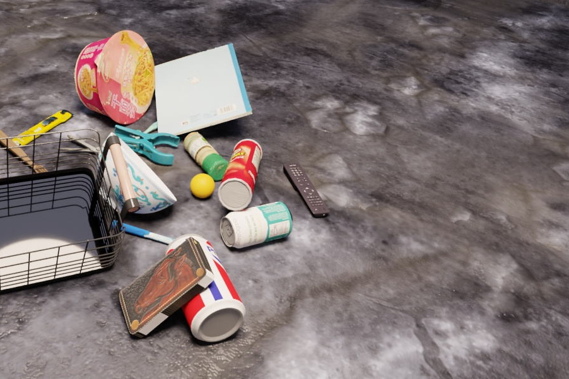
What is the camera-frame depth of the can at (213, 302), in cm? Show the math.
Edge pixels: (176, 237), (227, 338)
Physical span across the view ≈ 14.3 cm
Span in pixels = √((227 − 176)² + (338 − 237)²) = 113 px
Focal length ≈ 580 px
Distance from the camera = focal length × physical span ÷ span in pixels = 580 × 14.3 ÷ 113 = 73.4 cm
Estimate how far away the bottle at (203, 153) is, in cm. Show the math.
Edge pixels: (186, 136), (224, 174)
Physical span across the view ≈ 9.5 cm
Span in pixels = √((224 − 186)² + (174 − 136)²) = 54 px
Distance from the camera = focal length × physical span ÷ span in pixels = 580 × 9.5 ÷ 54 = 102.0 cm
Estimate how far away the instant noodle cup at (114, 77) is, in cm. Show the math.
Edge pixels: (123, 30), (123, 125)
Physical span across the view ≈ 18.5 cm
Span in pixels = 125 − 30 = 95 px
Distance from the camera = focal length × physical span ÷ span in pixels = 580 × 18.5 ÷ 95 = 112.9 cm
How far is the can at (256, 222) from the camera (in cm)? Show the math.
Edge pixels: (220, 233), (291, 216)
Physical span across the view ≈ 10.9 cm
Span in pixels = √((291 − 220)² + (233 − 216)²) = 73 px
Distance from the camera = focal length × physical span ÷ span in pixels = 580 × 10.9 ÷ 73 = 86.6 cm
